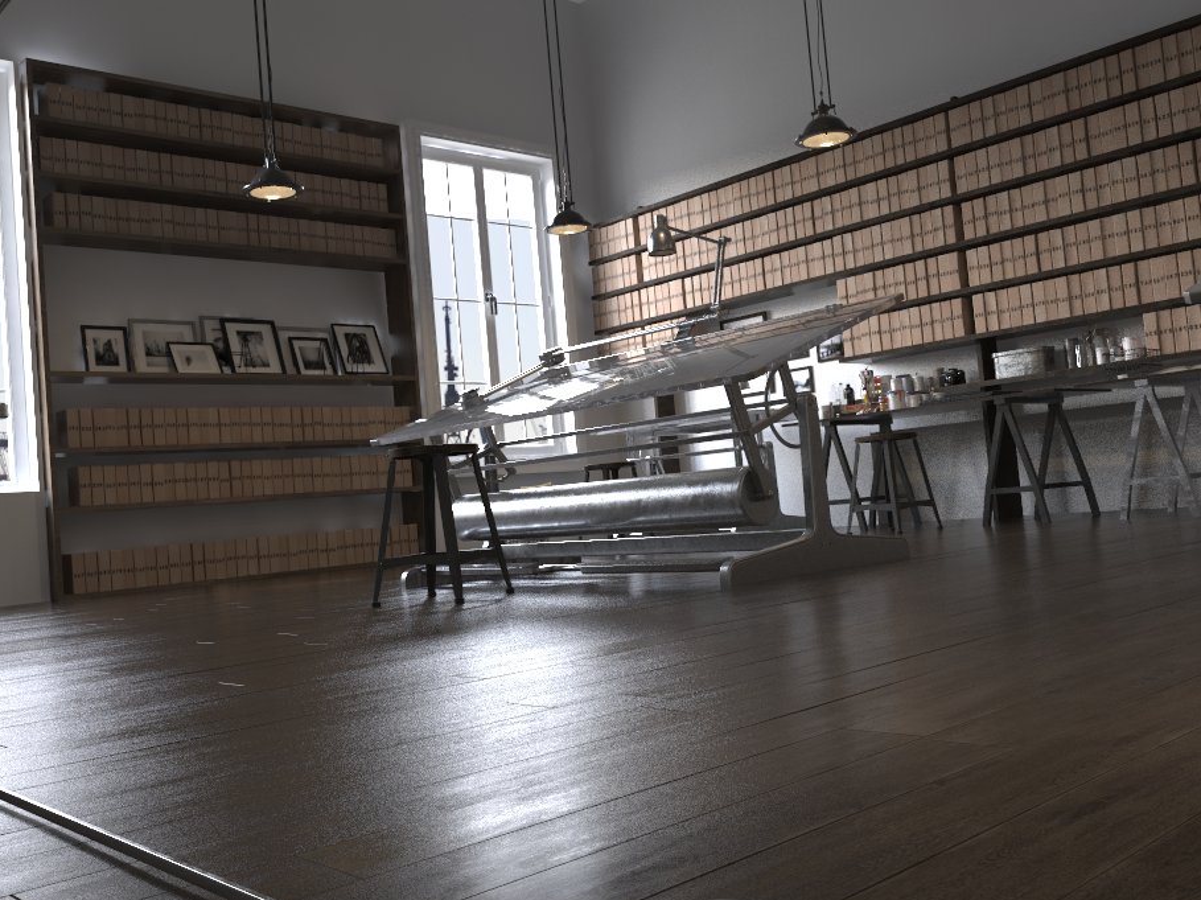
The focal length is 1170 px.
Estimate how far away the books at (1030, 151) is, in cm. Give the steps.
Endpoints: (1027, 135), (1031, 173)
Actual span ~ 21.4 cm
Span in pixels = sqrt((1031 - 1027)**2 + (173 - 135)**2) = 38 px
Distance from the camera = focal length * actual span / span in pixels = 1170 * 21.4 / 38 = 658.9 cm
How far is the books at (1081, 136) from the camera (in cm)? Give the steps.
Endpoints: (1078, 118), (1082, 159)
Actual span ~ 22.0 cm
Span in pixels = sqrt((1082 - 1078)**2 + (159 - 118)**2) = 41 px
Distance from the camera = focal length * actual span / span in pixels = 1170 * 22.0 / 41 = 627.8 cm
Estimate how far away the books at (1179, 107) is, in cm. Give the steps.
Endpoints: (1177, 88), (1181, 131)
Actual span ~ 21.7 cm
Span in pixels = sqrt((1181 - 1177)**2 + (131 - 88)**2) = 43 px
Distance from the camera = focal length * actual span / span in pixels = 1170 * 21.7 / 43 = 590.4 cm
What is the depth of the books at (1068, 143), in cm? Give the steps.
Endpoints: (1062, 123), (1070, 162)
Actual span ~ 21.4 cm
Span in pixels = sqrt((1070 - 1062)**2 + (162 - 123)**2) = 40 px
Distance from the camera = focal length * actual span / span in pixels = 1170 * 21.4 / 40 = 626.0 cm
